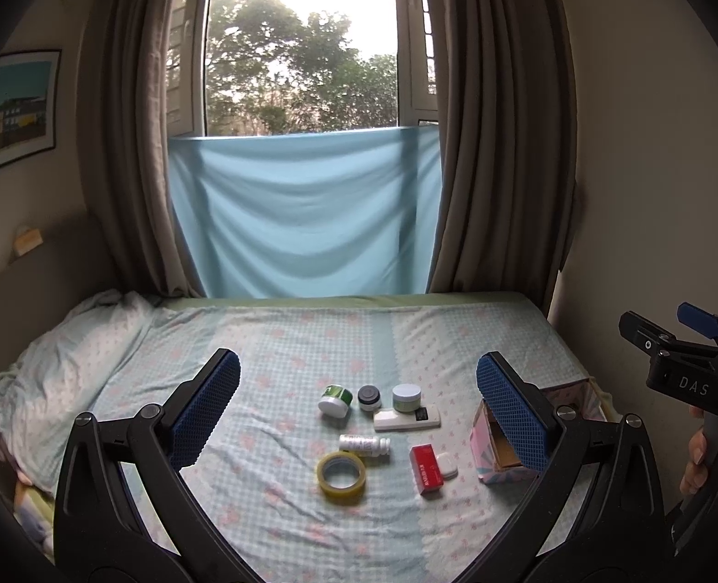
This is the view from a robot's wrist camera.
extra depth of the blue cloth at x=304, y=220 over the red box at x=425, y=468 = 0.673 m
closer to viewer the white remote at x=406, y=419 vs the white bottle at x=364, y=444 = the white bottle
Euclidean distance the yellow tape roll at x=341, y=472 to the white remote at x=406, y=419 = 0.194 m
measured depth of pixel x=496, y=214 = 0.941 m
